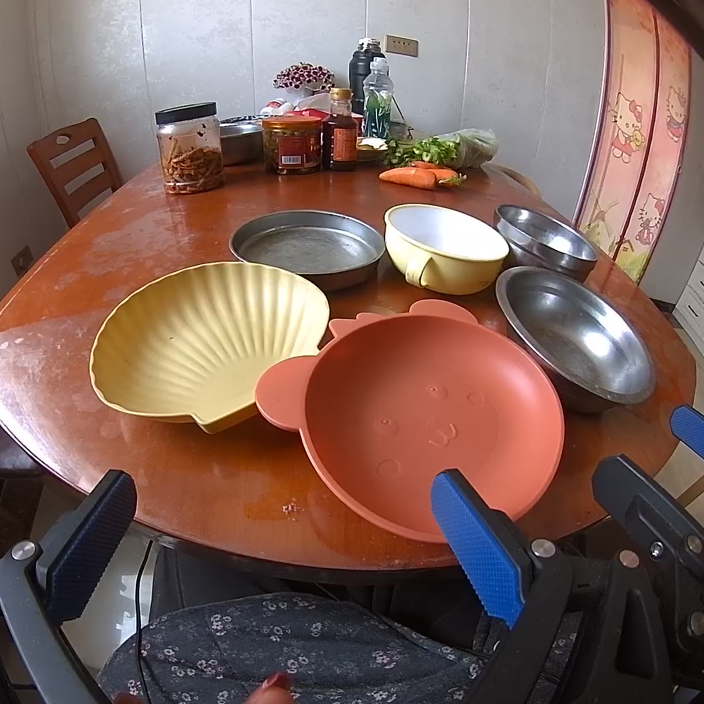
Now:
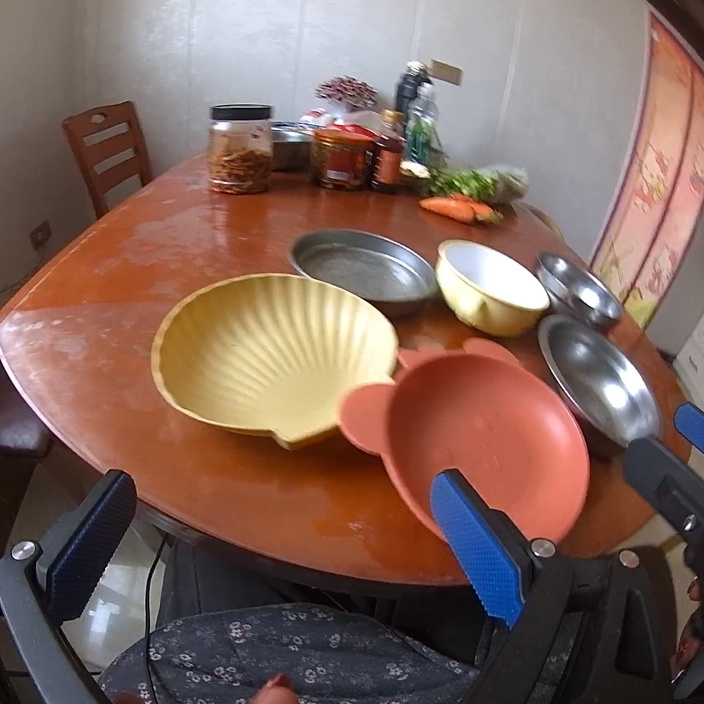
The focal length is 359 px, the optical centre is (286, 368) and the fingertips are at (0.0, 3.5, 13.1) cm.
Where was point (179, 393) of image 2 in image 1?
[112, 390]
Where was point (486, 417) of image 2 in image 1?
[440, 382]
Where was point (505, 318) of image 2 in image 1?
[459, 274]
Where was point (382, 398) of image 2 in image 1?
[302, 371]
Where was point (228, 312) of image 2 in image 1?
[166, 307]
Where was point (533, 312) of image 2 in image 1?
[489, 264]
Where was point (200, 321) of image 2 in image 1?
[140, 319]
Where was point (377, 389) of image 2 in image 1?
[298, 361]
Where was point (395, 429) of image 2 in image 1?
[314, 402]
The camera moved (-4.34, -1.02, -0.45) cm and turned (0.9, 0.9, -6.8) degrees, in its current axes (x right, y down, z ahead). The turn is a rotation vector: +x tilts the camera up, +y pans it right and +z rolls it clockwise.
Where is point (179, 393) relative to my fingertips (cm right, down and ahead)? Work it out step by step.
Same point in image 1: (112, 390)
Lens distortion: too large to triangulate
Depth ~ 19.3 cm
Right of the camera ~ -6.0 cm
Down from the camera ~ 1.4 cm
From the fingertips = (right, down, depth) - fingertips = (-6.0, 1.4, 19.3) - (0.0, 3.5, 13.1) = (-6.0, -2.1, 6.2) cm
If I closed now, would that point be between the fingertips? no
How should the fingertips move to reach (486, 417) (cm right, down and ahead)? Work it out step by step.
Same point in image 1: (440, 382)
Lens distortion: too large to triangulate
Depth ~ 20.9 cm
Right of the camera ~ 13.2 cm
Down from the camera ~ 3.2 cm
From the fingertips = (right, down, depth) - fingertips = (13.2, 3.2, 20.9) - (0.0, 3.5, 13.1) = (13.2, -0.3, 7.8) cm
If I closed now, would that point be between the fingertips? no
